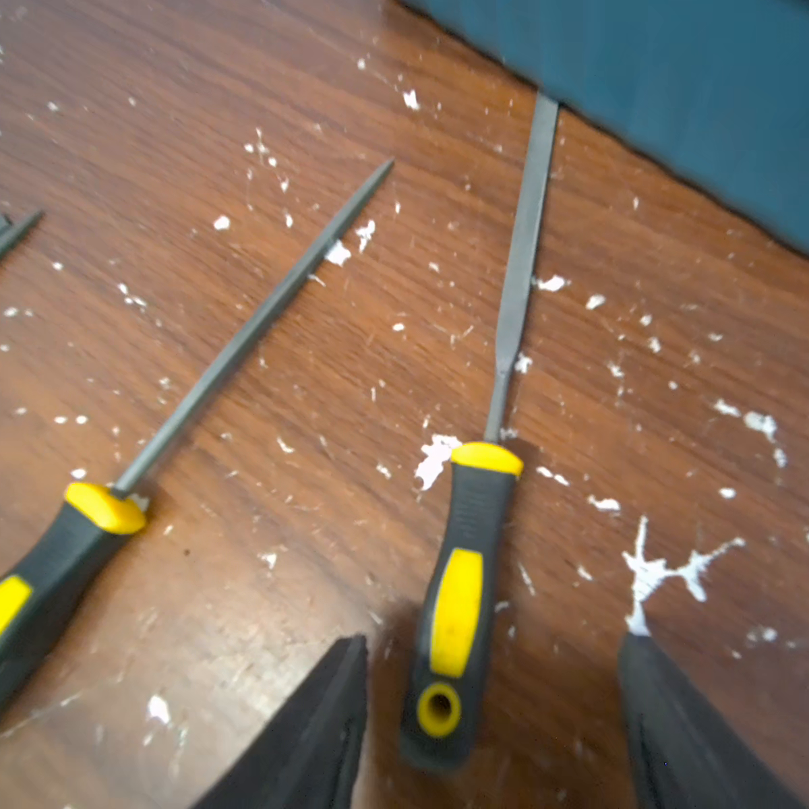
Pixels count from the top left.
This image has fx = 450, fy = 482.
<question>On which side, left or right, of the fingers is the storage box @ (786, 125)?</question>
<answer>right</answer>
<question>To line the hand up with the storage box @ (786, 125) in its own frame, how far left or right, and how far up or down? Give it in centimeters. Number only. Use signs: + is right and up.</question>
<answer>(7.0, 9.5)</answer>
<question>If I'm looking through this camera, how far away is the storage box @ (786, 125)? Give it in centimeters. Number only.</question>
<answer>10.0</answer>
